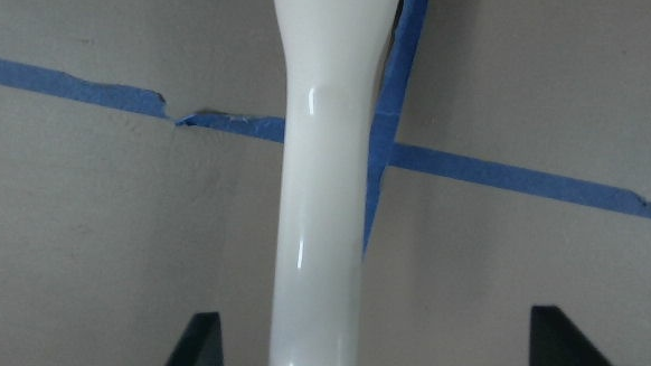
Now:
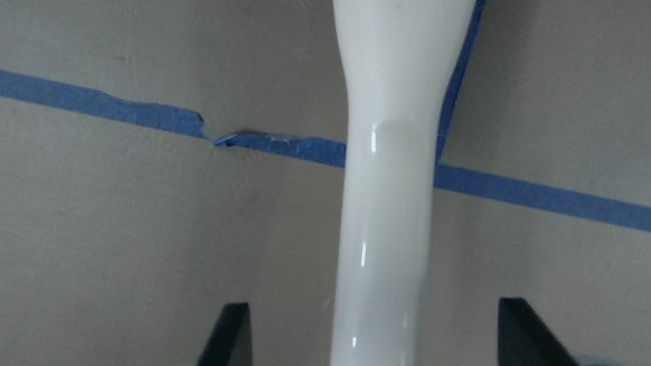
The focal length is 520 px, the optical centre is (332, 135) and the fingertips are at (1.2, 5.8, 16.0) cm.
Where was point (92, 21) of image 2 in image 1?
[56, 5]
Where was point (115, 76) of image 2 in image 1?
[79, 58]
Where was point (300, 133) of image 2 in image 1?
[258, 113]
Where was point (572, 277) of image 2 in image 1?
[527, 254]
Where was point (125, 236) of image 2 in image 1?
[92, 215]
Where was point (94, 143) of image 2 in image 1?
[60, 124]
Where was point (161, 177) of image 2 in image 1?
[125, 156]
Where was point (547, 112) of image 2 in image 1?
[497, 91]
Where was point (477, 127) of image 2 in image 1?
[429, 106]
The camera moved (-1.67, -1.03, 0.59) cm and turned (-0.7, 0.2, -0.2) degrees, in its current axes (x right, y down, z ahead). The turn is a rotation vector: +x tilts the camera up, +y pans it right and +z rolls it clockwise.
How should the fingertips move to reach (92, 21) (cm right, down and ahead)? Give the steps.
Same point in image 1: (56, 5)
Lens distortion: small
With the camera's turn undone = (56, 5) rotated by (0.7, -0.2, 0.2) degrees = (53, -3)
Parallax in x = 53 - 92 = -39 px
Pixels from centre = 53 - 332 = -279 px
Depth = (focal length * move right - pixels from centre * move ahead) / parallax = (520 * (-1.67) - (-279) * 0.59) / (-39) = (-868.4 - (-164.61)) / (-39) = -703.79 / (-39) = 18.0 cm
Right of the camera = (x - centre x) * depth / focal length = (92 - 332) * 18.0 / 520 = -8.3 cm
Down from the camera = (y - centre y) * depth / focal length = (21 - 135) * 18.0 / 520 = -3.9 cm
Offset = (right, down, depth) - fingertips = (-8.3, -3.9, 18.0) - (1.2, 5.8, 16.0) = (-9.5, -9.7, 2.0) cm
Would closing now pinch that exact spot? no
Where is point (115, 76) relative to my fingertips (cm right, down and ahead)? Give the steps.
Same point in image 1: (79, 58)
Lens distortion: small
With the camera's turn undone = (79, 58) rotated by (0.7, -0.2, 0.2) degrees = (77, 50)
Parallax in x = 77 - 115 = -38 px
Pixels from centre = 77 - 332 = -255 px
Depth = (focal length * move right - pixels from centre * move ahead) / parallax = (520 * (-1.67) - (-255) * 0.59) / (-38) = (-868.4 - (-150.45)) / (-38) = -717.95 / (-38) = 18.9 cm
Right of the camera = (x - centre x) * depth / focal length = (115 - 332) * 18.9 / 520 = -7.9 cm
Down from the camera = (y - centre y) * depth / focal length = (76 - 135) * 18.9 / 520 = -2.1 cm
Offset = (right, down, depth) - fingertips = (-7.9, -2.1, 18.9) - (1.2, 5.8, 16.0) = (-9.1, -7.9, 2.9) cm
Would closing now pinch that exact spot? no
